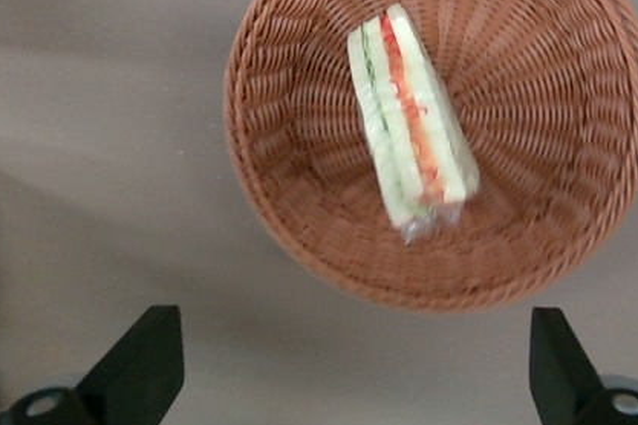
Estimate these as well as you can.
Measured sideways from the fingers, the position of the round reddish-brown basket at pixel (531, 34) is 0.10 m right.
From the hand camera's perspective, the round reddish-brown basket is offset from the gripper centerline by 0.07 m up.
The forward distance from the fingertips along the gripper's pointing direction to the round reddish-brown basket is 0.28 m.
